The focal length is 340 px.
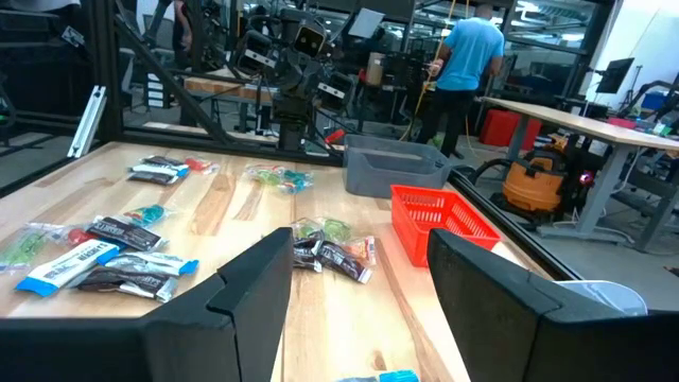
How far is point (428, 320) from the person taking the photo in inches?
13.69

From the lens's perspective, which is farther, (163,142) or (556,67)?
(556,67)

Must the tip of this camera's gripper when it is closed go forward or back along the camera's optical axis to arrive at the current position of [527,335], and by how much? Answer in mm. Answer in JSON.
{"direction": "back", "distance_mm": 46}

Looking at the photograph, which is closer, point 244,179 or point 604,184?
point 244,179

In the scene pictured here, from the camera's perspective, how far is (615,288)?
30.8 centimetres

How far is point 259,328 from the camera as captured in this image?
71mm

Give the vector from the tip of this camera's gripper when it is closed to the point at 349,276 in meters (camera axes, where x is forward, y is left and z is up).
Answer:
(0.287, -0.002, -0.082)

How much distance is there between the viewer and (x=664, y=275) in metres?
2.310

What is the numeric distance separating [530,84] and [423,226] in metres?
4.960

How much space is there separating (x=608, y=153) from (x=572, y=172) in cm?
27.2

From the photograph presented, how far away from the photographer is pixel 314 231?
17.99 inches

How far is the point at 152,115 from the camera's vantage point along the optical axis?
0.842m

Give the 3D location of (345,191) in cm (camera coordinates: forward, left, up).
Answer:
(63.9, -1.3, -0.4)

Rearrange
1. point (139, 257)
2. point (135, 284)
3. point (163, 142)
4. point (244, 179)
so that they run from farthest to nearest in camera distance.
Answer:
point (163, 142) → point (244, 179) → point (139, 257) → point (135, 284)

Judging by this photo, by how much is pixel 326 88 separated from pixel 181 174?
0.281 metres

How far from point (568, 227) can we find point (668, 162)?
0.931 meters

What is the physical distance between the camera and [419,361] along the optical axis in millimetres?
297

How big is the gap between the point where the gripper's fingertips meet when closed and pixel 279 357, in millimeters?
216

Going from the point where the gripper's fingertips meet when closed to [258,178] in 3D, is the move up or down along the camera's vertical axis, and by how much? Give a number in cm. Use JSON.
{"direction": "up", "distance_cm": 3.7}

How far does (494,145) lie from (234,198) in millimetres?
5239

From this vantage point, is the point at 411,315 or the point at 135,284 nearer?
the point at 135,284

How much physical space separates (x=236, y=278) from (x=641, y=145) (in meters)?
2.823

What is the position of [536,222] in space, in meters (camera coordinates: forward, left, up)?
(2.752, -1.590, -0.267)

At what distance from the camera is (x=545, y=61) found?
4.506 m

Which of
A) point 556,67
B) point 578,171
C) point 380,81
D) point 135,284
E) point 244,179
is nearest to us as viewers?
point 135,284

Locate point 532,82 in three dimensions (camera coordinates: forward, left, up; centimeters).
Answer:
(458.7, -259.7, 143.3)

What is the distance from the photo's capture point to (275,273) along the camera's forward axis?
0.267ft
